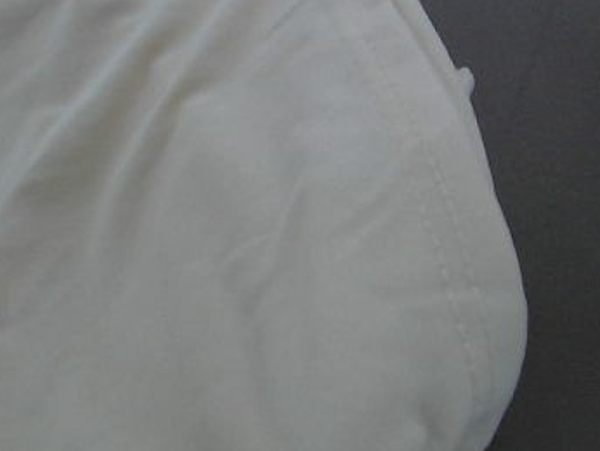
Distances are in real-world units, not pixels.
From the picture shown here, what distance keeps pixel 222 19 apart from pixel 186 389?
126mm

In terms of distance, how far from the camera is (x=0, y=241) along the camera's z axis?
0.284 metres

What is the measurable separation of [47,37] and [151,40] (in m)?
0.042

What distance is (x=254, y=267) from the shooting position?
0.254 metres

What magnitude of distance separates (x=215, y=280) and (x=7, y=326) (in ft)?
0.258

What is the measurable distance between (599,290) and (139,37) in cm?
17.9

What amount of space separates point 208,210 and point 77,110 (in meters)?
0.066

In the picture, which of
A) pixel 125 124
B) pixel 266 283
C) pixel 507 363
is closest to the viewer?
pixel 507 363

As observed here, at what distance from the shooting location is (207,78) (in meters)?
0.275

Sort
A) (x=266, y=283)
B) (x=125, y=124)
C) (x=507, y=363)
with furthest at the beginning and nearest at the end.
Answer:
(x=125, y=124)
(x=266, y=283)
(x=507, y=363)

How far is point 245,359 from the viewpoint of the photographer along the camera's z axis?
0.247 meters

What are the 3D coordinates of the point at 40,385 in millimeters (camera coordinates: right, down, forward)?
(-87, 54, 274)

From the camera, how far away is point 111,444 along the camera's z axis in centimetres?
26.1

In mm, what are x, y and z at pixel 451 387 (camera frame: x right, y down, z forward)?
(38, 41, 209)

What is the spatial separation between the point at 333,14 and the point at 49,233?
4.94 inches

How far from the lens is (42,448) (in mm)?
268

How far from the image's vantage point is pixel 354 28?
25.6cm

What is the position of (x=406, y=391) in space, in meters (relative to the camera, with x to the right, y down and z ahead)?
(0.027, 0.042, 0.210)

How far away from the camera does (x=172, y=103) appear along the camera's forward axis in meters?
0.277

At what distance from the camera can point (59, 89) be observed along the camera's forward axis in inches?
11.37

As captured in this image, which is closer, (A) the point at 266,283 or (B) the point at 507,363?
(B) the point at 507,363

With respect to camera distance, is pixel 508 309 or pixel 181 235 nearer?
pixel 508 309

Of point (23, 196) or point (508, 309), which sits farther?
point (23, 196)
